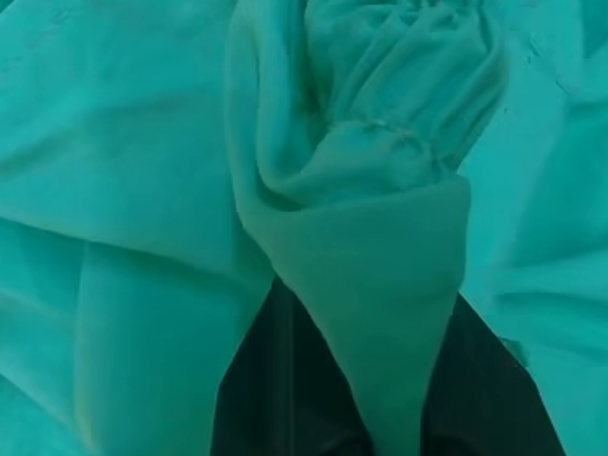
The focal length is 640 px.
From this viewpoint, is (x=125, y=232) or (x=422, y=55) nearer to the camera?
(x=422, y=55)

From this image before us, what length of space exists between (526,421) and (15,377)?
9.6cm

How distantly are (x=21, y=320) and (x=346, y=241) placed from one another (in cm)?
8.5

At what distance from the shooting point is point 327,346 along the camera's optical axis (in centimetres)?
6.3

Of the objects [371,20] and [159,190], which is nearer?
[371,20]

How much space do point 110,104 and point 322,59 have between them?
0.06 meters

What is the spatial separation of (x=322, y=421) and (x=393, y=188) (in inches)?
0.91

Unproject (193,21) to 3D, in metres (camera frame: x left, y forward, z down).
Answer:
(0.020, 0.114, -0.038)

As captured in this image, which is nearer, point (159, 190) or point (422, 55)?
point (422, 55)

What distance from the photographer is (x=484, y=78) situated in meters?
0.07

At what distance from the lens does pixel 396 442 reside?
0.06m

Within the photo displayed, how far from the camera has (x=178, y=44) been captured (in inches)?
4.51

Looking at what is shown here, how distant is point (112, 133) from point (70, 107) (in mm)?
11

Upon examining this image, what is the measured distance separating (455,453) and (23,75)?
0.10 metres

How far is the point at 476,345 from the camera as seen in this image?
0.212 feet

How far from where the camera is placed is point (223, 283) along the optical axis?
0.10 meters

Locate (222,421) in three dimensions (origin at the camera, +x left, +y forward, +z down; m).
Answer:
(0.008, 0.062, 0.018)

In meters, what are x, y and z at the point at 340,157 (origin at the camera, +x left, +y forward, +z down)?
(-0.004, 0.064, -0.007)

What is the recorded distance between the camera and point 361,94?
0.07 metres

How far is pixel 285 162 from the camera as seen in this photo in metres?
0.07

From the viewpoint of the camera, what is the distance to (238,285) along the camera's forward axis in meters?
0.10
